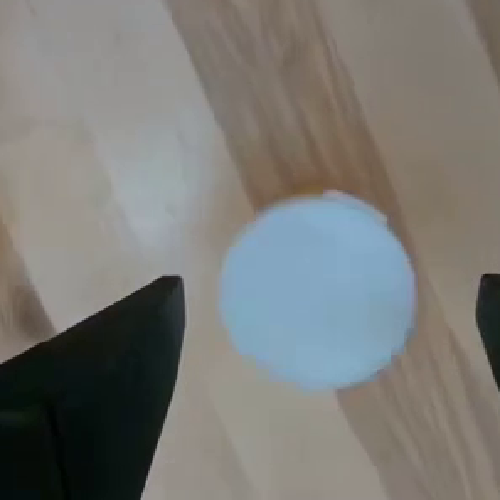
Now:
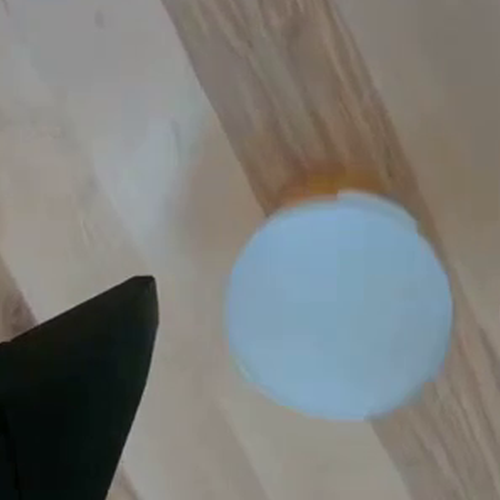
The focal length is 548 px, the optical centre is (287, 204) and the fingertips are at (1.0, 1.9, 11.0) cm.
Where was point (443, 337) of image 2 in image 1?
[404, 323]
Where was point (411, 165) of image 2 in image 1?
[391, 178]
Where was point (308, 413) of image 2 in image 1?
[287, 380]
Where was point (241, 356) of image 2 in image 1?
[235, 329]
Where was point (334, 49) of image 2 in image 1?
[326, 74]
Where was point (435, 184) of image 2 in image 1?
[412, 194]
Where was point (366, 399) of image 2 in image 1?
[338, 370]
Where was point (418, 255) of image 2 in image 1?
[385, 246]
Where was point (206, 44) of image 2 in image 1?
[213, 66]
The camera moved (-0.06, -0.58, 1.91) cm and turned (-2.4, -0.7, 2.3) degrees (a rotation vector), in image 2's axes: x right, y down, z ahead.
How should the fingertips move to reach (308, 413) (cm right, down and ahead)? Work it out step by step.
Match in image 1: (287, 380)
Lens distortion: small
Corrected for the turn = (287, 380) rotated by (2.4, 0.7, -2.3) degrees = (300, 355)
Parallax in y = 355 − 413 = -58 px
Pixels from centre = 355 − 204 = 151 px
Depth = (focal length × move down − pixels from centre × move ahead) / parallax = (548 × (-0.58) − 151 × 1.91) / (-58) = (-317.84 − 288.41) / (-58) = -606.25 / (-58) = 10.5 cm
Right of the camera = (x − centre x) × depth / focal length = (308 − 287) × 10.5 / 548 = 0.4 cm
Down from the camera = (y − centre y) × depth / focal length = (413 − 204) × 10.5 / 548 = 4.0 cm
Offset = (right, down, depth) − fingertips = (0.4, 4.0, 10.5) − (1.0, 1.9, 11.0) = (-0.6, 2.1, -0.5) cm
Would the fingertips close on that exact spot? maybe
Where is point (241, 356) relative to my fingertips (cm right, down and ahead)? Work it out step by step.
Match in image 1: (235, 329)
Lens distortion: small
Corrected for the turn = (235, 329) rotated by (2.4, 0.7, -2.3) degrees = (247, 307)
Parallax in y = 307 − 356 = -49 px
Pixels from centre = 307 − 204 = 103 px
Depth = (focal length × move down − pixels from centre × move ahead) / parallax = (548 × (-0.58) − 103 × 1.91) / (-49) = (-317.84 − 196.73) / (-49) = -514.57 / (-49) = 10.5 cm
Right of the camera = (x − centre x) × depth / focal length = (241 − 287) × 10.5 / 548 = -0.9 cm
Down from the camera = (y − centre y) × depth / focal length = (356 − 204) × 10.5 / 548 = 2.9 cm
Offset = (right, down, depth) − fingertips = (-0.9, 2.9, 10.5) − (1.0, 1.9, 11.0) = (-1.9, 1.0, -0.5) cm
Would the fingertips close on that exact spot? yes
